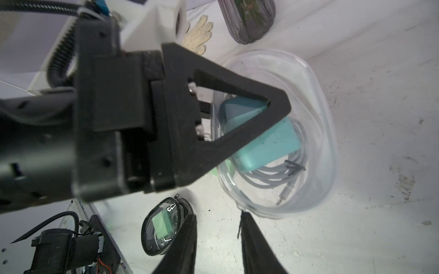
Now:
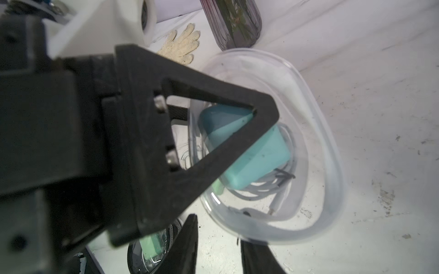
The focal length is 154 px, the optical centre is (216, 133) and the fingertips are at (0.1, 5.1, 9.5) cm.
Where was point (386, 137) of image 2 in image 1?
[408, 121]
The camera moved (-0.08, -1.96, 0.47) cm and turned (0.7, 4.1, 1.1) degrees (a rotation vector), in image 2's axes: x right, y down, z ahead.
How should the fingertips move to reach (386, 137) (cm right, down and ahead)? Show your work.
In image 1: (408, 121)
Lens distortion: small, but non-square pixels can throw off triangulation
Depth ≈ 19.2 cm
Right of the camera = (x - centre x) × depth / focal length = (386 - 216) × 19.2 / 154 = 21.2 cm
Down from the camera = (y - centre y) × depth / focal length = (137 - 133) × 19.2 / 154 = 0.5 cm
From the fingertips = (right, down, depth) - fingertips = (21.2, 0.5, 19.2) - (0.1, 5.1, 9.5) = (21.1, -4.6, 9.7) cm
Would the fingertips close on that exact spot? no
